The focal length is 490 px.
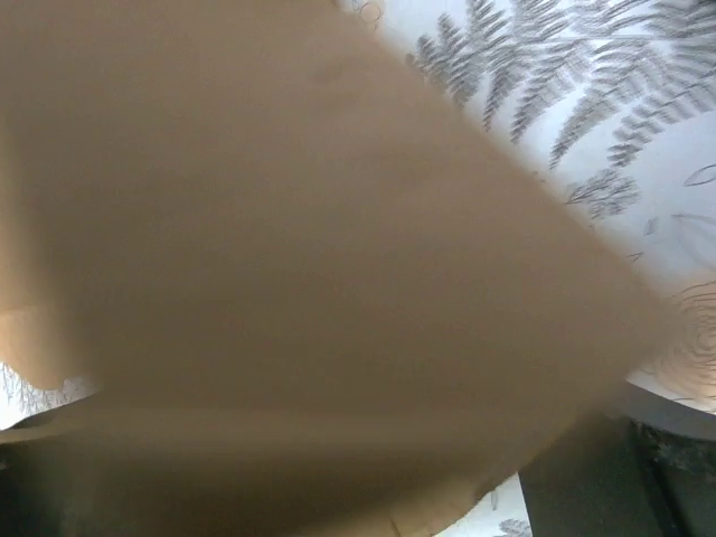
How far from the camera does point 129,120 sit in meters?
0.29

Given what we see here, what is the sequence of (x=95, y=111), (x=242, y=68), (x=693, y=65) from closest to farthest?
(x=693, y=65) → (x=242, y=68) → (x=95, y=111)

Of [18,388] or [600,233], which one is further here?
[18,388]

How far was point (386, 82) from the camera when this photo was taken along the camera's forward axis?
0.22 metres

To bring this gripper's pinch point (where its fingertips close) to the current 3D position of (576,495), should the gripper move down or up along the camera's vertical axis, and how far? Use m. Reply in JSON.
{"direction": "down", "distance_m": 0.021}

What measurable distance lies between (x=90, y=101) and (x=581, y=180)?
0.28 m

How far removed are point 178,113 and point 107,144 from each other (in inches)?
2.05

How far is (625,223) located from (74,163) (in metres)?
0.30

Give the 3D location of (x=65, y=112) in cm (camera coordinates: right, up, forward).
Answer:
(-17.9, 9.6, 30.2)

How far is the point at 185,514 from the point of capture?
0.10 meters

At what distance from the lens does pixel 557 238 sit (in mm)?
182

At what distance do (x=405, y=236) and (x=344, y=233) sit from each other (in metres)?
0.03

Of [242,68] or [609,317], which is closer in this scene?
[609,317]

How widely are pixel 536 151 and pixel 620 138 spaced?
0.098 ft

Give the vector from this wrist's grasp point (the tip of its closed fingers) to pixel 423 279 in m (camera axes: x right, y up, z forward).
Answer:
(0.023, 0.015, 0.055)

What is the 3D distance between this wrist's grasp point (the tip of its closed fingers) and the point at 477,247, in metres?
0.07

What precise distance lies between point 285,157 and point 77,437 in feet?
0.62

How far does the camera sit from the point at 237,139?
0.26 metres

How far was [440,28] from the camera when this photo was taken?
0.21m

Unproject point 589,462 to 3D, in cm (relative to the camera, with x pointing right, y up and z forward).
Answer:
(4.0, -3.3, 8.1)

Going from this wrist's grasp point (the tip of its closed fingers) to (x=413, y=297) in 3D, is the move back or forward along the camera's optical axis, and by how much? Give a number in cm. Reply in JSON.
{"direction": "forward", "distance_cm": 5.5}

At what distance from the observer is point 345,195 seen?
0.23 m

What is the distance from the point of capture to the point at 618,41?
179 millimetres

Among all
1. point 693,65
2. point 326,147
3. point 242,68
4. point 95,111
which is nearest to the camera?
point 693,65

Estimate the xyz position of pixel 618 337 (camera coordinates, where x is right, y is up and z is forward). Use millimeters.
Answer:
(93, -25, 169)

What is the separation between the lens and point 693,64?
0.17m

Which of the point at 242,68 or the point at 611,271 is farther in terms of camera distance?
the point at 242,68
